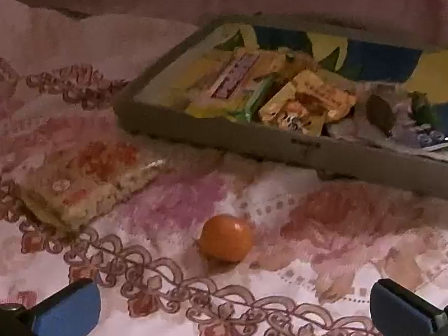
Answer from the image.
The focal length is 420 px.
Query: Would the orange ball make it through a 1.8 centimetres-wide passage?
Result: No.
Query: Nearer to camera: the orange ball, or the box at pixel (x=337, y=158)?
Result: orange ball
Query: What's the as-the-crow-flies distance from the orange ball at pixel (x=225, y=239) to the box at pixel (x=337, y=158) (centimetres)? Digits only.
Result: 11.7
